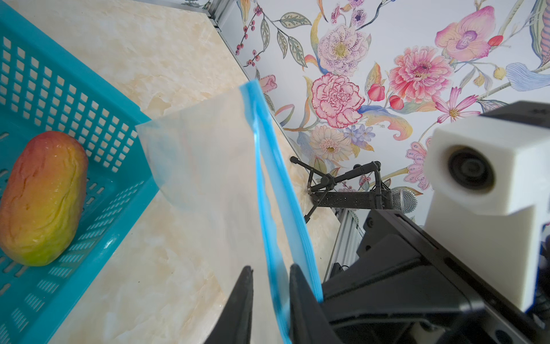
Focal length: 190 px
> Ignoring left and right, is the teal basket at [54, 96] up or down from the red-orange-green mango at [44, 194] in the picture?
Up.
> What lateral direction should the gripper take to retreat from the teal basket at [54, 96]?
Right.
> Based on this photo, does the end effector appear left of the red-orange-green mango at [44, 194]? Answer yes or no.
No.
